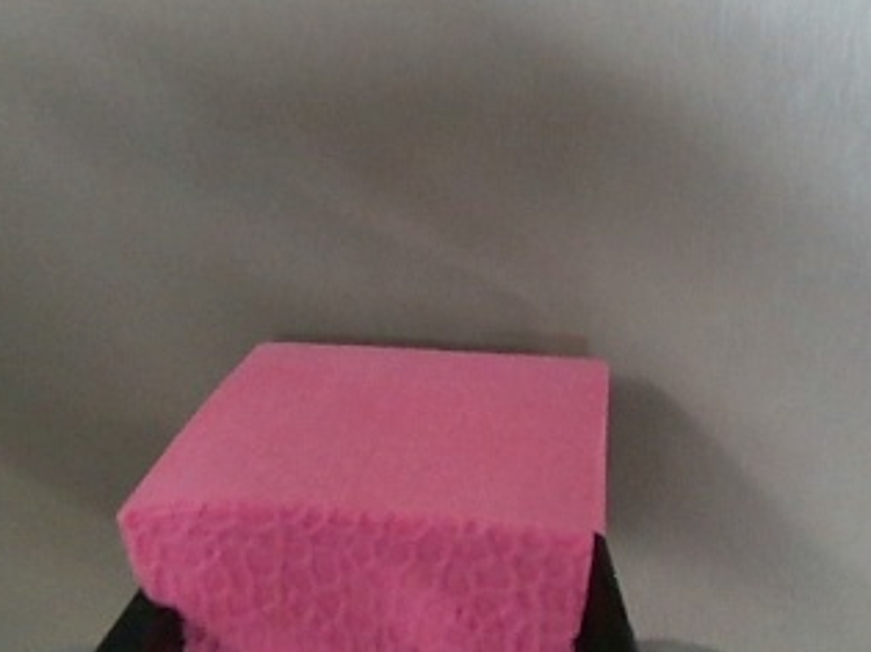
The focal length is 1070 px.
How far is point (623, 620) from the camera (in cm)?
13.0
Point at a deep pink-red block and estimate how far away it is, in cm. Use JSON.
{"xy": [369, 523], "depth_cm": 12.7}
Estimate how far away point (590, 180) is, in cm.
18.2
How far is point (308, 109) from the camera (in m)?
0.188
